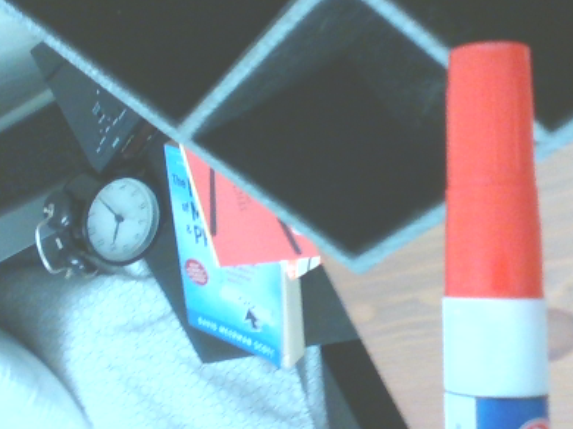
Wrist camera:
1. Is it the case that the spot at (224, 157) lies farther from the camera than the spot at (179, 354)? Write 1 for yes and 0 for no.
0
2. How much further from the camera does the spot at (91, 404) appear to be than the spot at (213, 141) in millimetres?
about 874 millimeters
